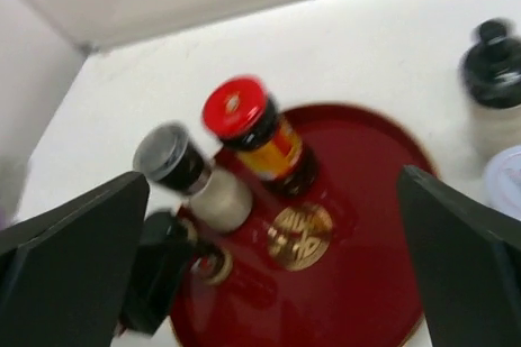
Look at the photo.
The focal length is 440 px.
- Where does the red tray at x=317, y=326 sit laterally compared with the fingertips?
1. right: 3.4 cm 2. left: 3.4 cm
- 1
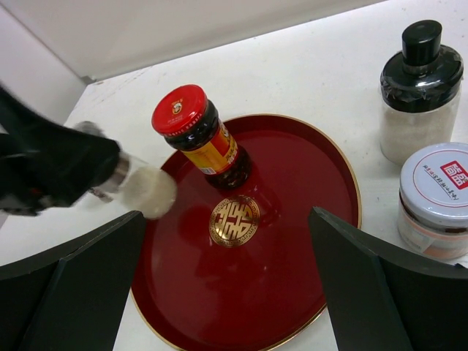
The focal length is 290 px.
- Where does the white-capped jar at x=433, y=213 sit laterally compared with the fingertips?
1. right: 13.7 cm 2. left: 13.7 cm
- 1
